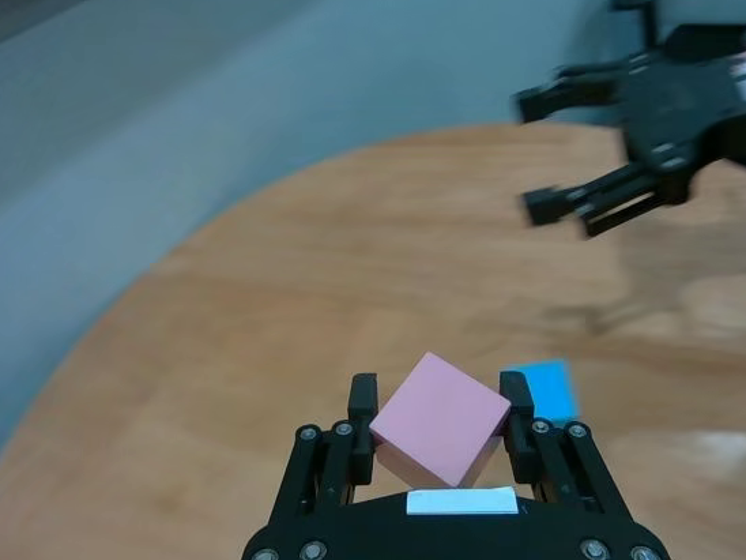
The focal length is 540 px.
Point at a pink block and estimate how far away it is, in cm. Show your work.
Position in the image: (436, 428)
Edge pixels: (404, 480), (471, 377)
Size in pixels = sqrt((471 - 404)^2 + (480 - 377)^2) = 123 px
Real size ≈ 3.8 cm
Distance = focal length * real size / size in pixels = 540 * 3.8 / 123 = 16.7 cm
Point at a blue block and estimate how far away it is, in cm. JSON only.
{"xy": [549, 380], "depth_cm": 24.5}
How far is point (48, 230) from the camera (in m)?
0.42
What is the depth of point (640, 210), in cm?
24.5
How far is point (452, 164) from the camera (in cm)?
48.8
